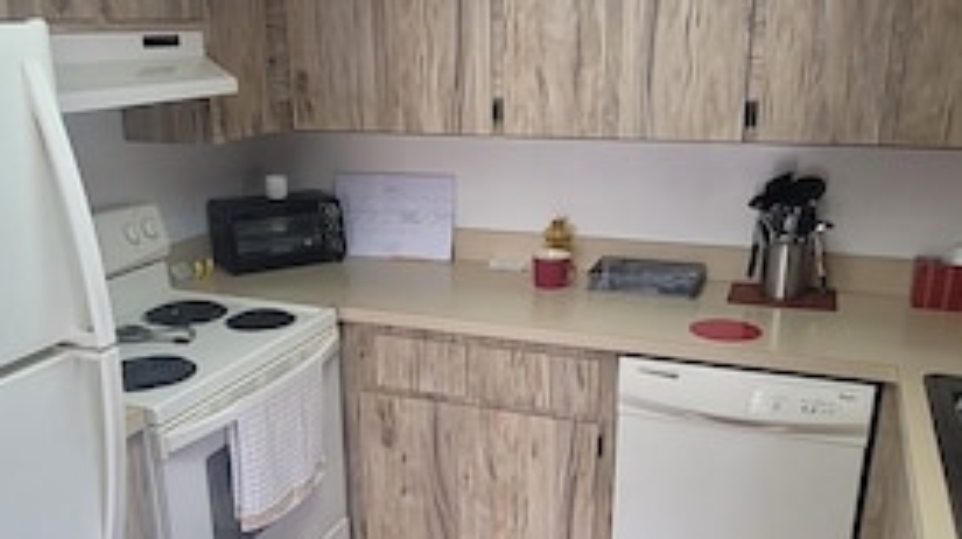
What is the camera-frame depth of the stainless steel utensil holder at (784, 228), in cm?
245.7
